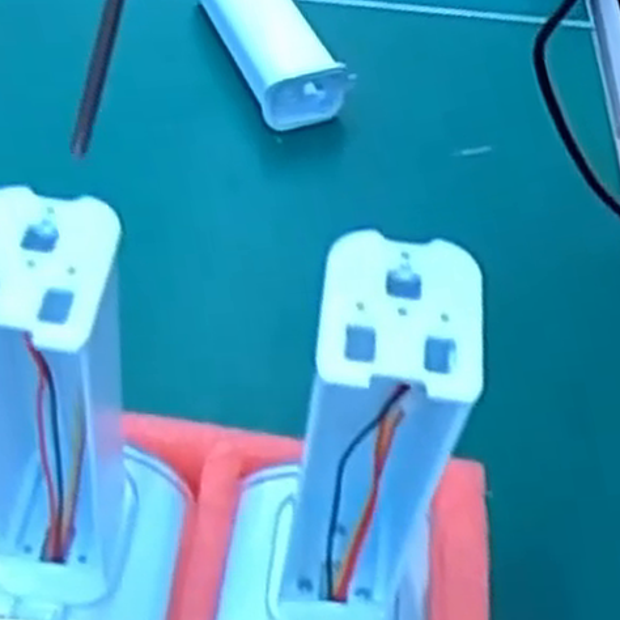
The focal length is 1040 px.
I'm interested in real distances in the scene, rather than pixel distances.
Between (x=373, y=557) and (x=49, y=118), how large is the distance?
0.35 m

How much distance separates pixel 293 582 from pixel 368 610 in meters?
0.02

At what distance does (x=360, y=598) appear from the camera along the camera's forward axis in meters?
0.24

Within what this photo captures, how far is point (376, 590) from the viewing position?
241mm

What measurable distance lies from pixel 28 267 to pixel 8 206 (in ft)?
0.04

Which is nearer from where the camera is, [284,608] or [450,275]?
[450,275]

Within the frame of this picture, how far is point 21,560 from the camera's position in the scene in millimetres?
235

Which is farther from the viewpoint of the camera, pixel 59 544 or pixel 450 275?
pixel 59 544

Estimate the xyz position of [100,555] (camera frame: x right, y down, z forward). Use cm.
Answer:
(-4.9, 5.7, 24.1)

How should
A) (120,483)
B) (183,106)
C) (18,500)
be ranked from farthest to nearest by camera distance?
(183,106), (120,483), (18,500)

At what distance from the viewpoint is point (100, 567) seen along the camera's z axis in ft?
0.78

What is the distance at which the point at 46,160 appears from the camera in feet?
1.70

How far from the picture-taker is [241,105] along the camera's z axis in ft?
1.49

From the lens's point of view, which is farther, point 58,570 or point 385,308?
point 58,570

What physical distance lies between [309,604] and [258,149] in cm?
25.0

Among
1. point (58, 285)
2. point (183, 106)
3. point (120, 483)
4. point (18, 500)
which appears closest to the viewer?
point (58, 285)

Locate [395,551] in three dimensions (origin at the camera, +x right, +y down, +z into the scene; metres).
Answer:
(0.019, 0.056, 0.245)

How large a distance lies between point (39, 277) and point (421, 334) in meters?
0.06

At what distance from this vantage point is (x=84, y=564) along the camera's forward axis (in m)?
0.24

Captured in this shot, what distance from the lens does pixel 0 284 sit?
0.17 meters

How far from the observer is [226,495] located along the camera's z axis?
11.07 inches

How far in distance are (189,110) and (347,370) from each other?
311 mm

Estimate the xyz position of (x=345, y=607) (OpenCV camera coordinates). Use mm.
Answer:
(8, 67, 239)
